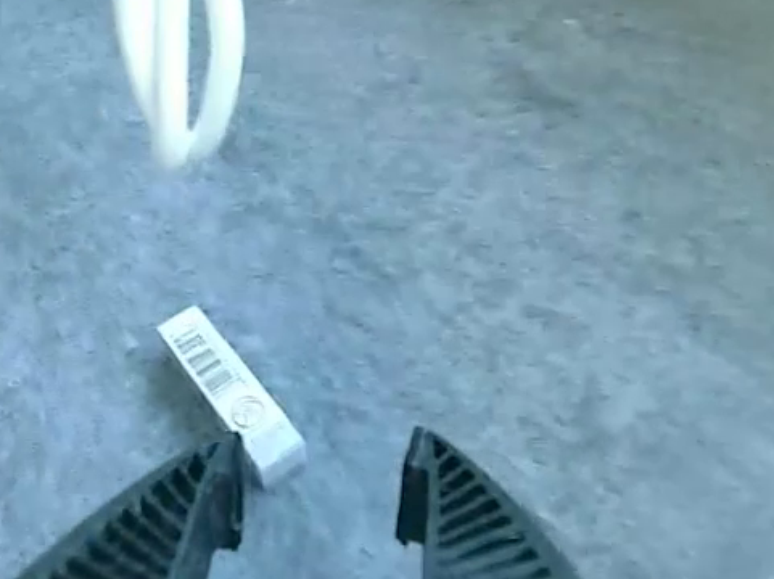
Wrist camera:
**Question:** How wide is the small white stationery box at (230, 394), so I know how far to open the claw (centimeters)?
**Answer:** 1.5 centimeters

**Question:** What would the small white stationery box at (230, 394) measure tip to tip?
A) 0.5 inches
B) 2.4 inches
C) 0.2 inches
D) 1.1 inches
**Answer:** B)

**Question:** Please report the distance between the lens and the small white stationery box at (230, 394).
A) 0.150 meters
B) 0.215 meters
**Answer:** B)

